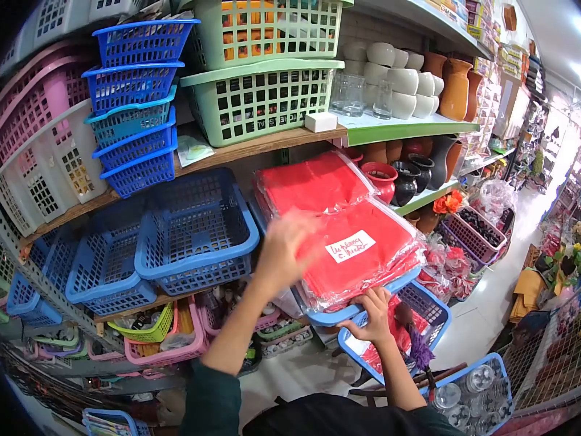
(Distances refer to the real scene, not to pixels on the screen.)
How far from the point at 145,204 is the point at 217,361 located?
0.584 metres

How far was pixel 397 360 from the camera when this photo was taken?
0.344 metres

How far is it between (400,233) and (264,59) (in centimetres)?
42.6

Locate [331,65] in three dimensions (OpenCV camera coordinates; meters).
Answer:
(0.070, -0.280, 0.331)

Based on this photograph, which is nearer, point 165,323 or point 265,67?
point 265,67

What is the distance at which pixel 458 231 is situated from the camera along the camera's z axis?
105.1 cm

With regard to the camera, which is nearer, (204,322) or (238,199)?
(238,199)

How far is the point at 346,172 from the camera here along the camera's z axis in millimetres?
555

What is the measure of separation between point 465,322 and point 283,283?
1.735 m

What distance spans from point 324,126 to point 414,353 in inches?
28.50

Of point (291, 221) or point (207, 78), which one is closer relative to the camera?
point (207, 78)

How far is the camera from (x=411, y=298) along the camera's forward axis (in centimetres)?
81.1

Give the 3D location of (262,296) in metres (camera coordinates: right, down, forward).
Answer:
(-0.046, 0.127, 0.342)

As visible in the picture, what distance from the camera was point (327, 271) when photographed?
14.38 inches

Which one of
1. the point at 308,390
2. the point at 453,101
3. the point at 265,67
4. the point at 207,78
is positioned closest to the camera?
the point at 207,78

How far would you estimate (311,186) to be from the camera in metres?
0.545

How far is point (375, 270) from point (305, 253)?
5.50 inches

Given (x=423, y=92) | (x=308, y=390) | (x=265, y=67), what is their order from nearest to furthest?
(x=265, y=67) < (x=423, y=92) < (x=308, y=390)

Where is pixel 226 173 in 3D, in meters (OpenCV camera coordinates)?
(-0.229, -0.156, 0.765)

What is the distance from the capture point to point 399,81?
501mm

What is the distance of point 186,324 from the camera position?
67.2 cm

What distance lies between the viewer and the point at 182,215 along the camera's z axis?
2.433ft

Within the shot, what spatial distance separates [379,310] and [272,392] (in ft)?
4.179
